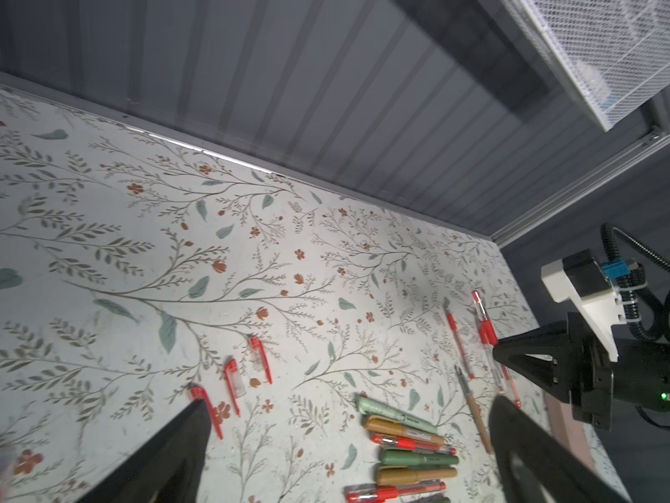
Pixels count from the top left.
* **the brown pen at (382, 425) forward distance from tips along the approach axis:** 6.2 inches
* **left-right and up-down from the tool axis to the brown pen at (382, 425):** 1.7 inches to the right and 9.7 inches down
